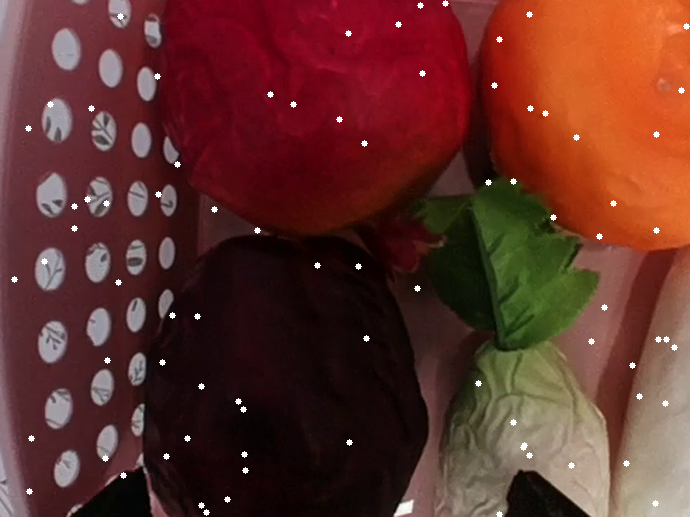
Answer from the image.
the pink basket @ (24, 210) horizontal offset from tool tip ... Left 2 in.
